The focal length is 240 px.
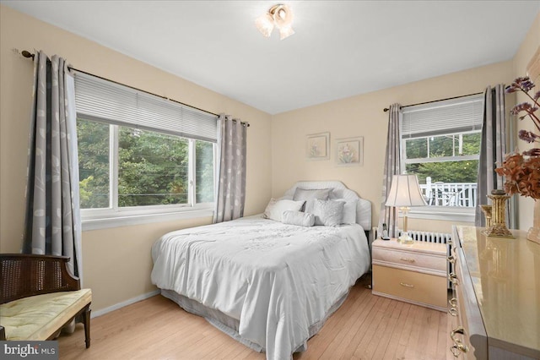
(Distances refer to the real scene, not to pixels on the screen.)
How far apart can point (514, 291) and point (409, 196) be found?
81.1 inches

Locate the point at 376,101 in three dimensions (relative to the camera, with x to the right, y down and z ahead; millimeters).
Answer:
(1462, -1069, 3256)

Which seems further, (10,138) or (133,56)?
(133,56)

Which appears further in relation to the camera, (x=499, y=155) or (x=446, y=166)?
(x=446, y=166)

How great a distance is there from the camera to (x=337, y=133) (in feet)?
11.8

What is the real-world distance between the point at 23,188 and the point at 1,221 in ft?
0.89

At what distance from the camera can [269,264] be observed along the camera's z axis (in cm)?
163

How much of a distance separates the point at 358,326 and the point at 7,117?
10.6ft

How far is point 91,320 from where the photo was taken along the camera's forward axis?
6.99 ft

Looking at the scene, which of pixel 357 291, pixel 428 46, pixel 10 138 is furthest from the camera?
pixel 357 291

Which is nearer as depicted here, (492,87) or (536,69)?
(536,69)

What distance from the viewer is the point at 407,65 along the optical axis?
2605 millimetres

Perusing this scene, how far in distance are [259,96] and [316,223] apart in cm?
201

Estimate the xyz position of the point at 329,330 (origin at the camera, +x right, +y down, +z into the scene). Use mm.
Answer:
(495, 1254, 1979)

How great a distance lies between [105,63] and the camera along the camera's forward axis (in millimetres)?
2289

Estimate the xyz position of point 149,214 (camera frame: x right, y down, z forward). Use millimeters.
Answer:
(-1354, 385, 2676)

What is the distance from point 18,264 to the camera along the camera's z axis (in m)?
1.64

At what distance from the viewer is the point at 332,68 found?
267cm

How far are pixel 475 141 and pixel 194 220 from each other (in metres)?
3.46

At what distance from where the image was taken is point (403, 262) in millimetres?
2488

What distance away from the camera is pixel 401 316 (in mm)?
2203

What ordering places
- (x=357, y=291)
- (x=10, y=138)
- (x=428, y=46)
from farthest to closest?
1. (x=357, y=291)
2. (x=428, y=46)
3. (x=10, y=138)

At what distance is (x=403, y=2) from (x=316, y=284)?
2167 mm
